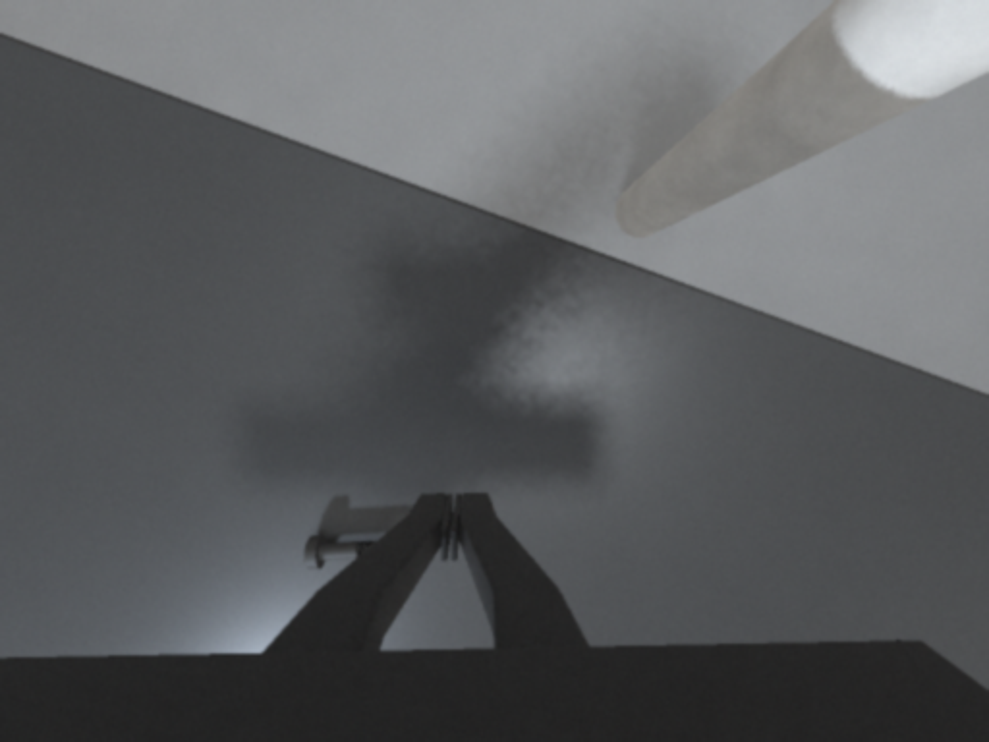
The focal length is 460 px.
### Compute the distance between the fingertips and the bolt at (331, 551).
About 9.7 centimetres.

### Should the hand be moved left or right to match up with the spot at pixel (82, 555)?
Left.

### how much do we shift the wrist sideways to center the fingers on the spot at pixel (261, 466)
Left: 9.8 centimetres.

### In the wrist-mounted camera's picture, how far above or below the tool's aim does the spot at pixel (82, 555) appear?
Down: 5.4 centimetres.

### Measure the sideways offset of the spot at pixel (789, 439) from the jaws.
Right: 15.8 centimetres.

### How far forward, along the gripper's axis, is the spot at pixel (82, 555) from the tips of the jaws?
About 7.1 centimetres.

